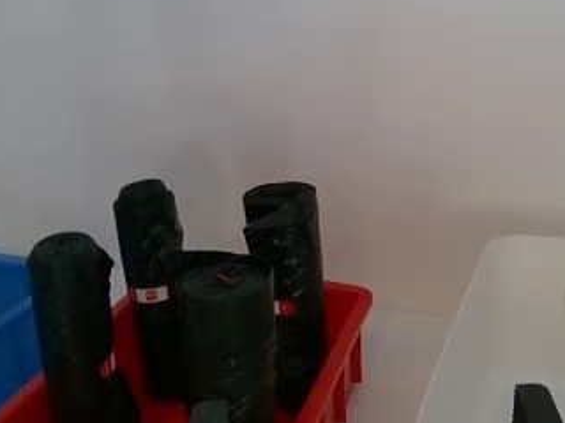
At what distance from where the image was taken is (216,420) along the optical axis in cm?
15.9

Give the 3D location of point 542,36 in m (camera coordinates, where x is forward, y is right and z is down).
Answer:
(0.485, 0.189, -0.128)

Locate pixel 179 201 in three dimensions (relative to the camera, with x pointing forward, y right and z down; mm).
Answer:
(666, -95, -9)

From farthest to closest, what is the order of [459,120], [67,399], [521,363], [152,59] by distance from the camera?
1. [152,59]
2. [459,120]
3. [521,363]
4. [67,399]

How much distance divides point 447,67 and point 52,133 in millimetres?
384

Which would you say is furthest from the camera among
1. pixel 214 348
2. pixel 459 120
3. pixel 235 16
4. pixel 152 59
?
pixel 152 59

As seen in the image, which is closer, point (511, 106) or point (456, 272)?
point (511, 106)

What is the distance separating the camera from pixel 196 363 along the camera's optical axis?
0.35 meters

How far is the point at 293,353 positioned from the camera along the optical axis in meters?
0.47

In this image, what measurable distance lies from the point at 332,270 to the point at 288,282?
0.624 ft

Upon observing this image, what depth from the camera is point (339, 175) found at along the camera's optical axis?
0.59m

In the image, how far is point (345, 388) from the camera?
48.2 centimetres

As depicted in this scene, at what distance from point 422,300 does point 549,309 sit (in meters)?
0.15

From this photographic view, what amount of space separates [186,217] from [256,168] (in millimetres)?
95

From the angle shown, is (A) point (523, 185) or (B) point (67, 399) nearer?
(B) point (67, 399)

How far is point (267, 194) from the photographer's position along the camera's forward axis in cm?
44.8

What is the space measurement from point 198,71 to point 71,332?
287 millimetres

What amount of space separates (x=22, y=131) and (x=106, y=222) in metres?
0.12

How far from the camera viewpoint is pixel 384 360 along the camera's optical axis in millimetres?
551

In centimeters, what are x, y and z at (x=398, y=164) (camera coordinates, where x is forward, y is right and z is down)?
(57.0, 9.6, -3.9)

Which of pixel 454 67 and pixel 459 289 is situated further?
pixel 459 289

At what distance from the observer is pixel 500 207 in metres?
0.55

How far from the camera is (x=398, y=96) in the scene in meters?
0.55
